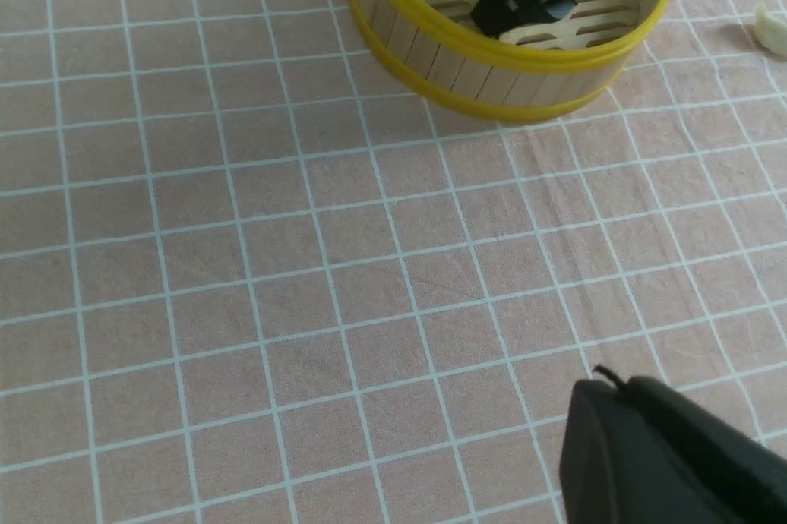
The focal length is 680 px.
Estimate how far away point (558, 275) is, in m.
0.461
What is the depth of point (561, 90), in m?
0.476
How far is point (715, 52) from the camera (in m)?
0.565
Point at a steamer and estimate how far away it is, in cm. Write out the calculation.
Location: (504, 48)
Edges: (371, 49), (633, 49)
Span in the image = 633 − 371 = 262 px
Physical span ≈ 17.8 cm
Depth = focal length × physical span / span in the image = 680 × 17.8 / 262 = 46.2 cm
